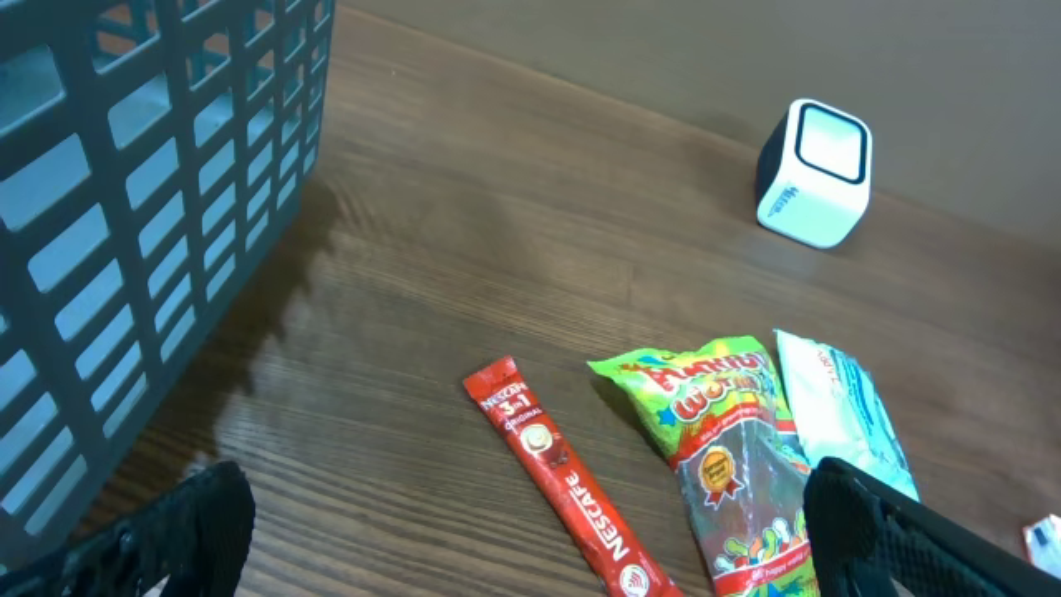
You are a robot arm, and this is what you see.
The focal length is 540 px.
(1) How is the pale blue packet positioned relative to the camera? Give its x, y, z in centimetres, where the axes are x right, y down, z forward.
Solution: [19.7, 8.2, 33.5]
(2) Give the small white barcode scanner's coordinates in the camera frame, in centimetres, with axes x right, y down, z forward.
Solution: [26.4, -13.1, 49.6]
